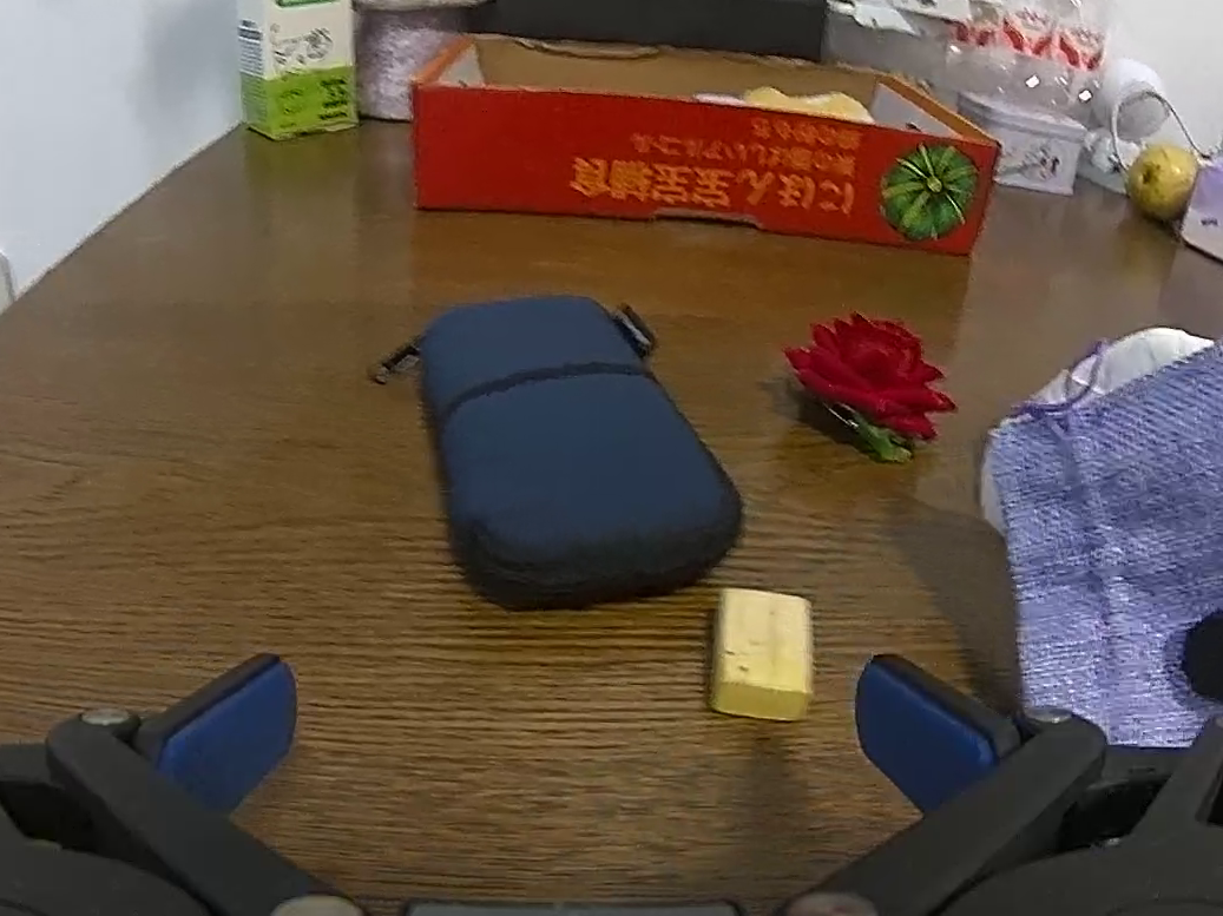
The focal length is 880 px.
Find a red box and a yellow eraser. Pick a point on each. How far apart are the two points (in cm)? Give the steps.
Red box: pixel (699, 167), depth ~ 45.1 cm
Yellow eraser: pixel (762, 653), depth ~ 19.5 cm
Difference in the image plane ~ 19.7 cm
Depth difference = 45.1 - 19.5 = 25.6 cm
Straight-line distance = sqrt(difference in the image plane**2 + depth difference**2) = sqrt(19.7**2 + 25.6**2) = 32.3 cm
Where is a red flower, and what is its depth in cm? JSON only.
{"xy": [870, 382], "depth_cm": 28.2}
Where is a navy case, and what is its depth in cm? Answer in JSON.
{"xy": [570, 450], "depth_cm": 23.3}
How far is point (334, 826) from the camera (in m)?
0.163
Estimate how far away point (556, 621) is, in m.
0.218
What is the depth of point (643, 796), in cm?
17.6
